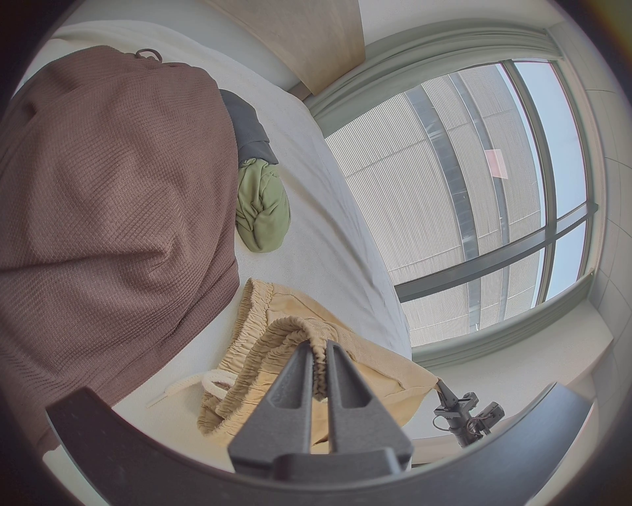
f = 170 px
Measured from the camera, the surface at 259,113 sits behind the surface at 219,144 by 17.8 cm.
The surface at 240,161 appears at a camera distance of 18.1 cm.
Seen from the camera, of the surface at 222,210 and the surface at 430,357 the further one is the surface at 430,357.
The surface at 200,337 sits 12.3 cm from the camera.
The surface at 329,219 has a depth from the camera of 44.1 cm.
